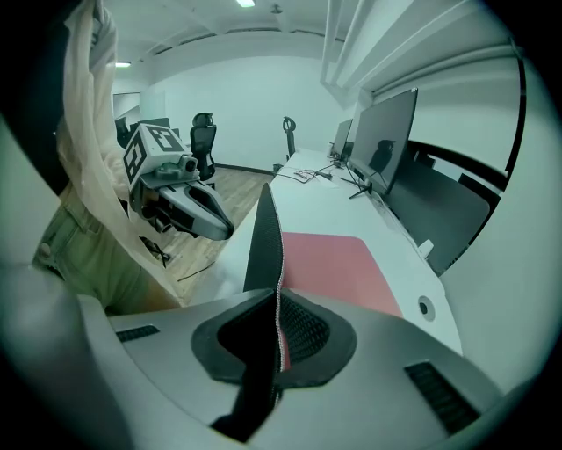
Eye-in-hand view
Question: Point (224, 192) and point (213, 146): which is further from the camera?
Answer: Point (213, 146) is further away.

Question: Is it point (300, 222) or point (343, 294) that's closer to the camera?
Answer: Going with point (343, 294).

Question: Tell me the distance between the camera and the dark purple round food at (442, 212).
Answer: I can't spot any dark purple round food.

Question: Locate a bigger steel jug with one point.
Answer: No bigger steel jug in view, so I can't say.

